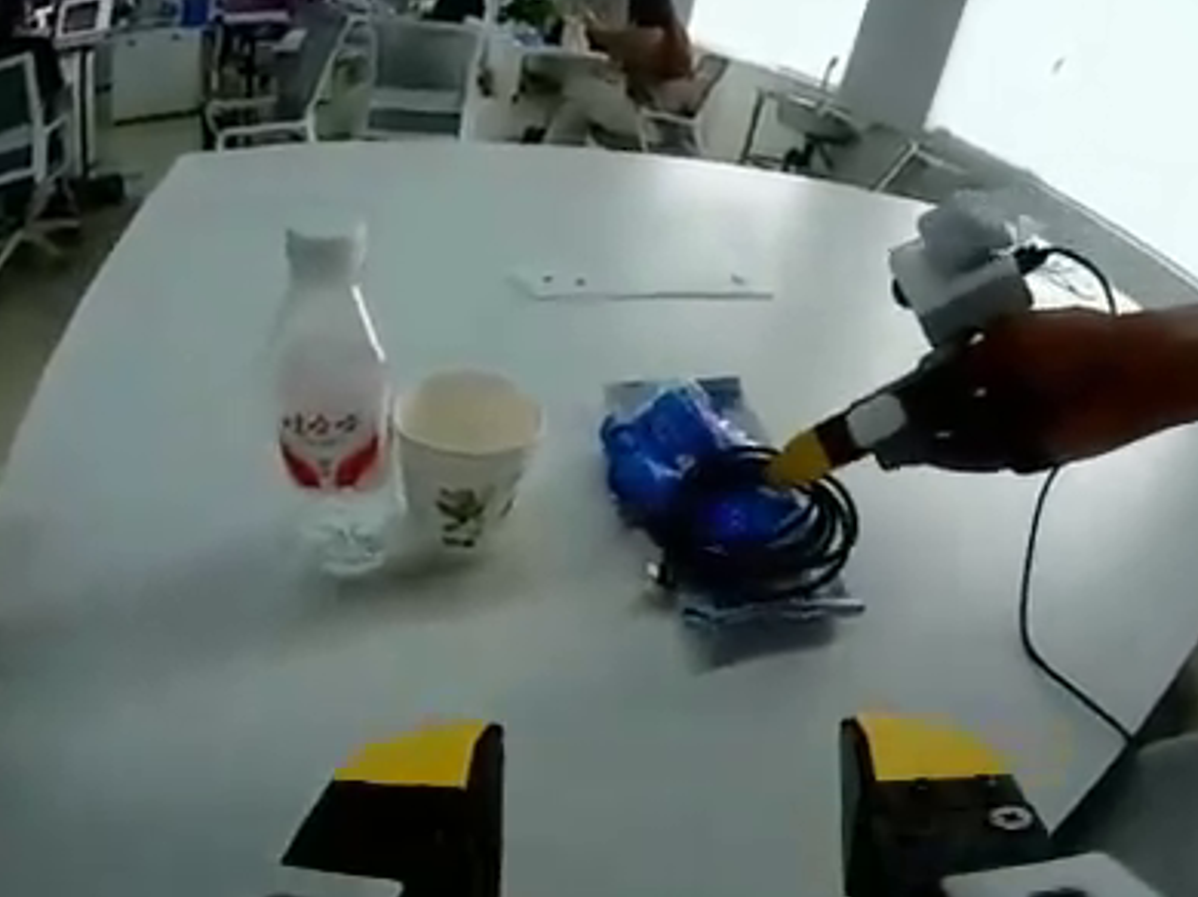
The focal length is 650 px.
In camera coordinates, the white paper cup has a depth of 0.321 m.
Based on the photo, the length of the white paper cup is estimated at 0.090 m.
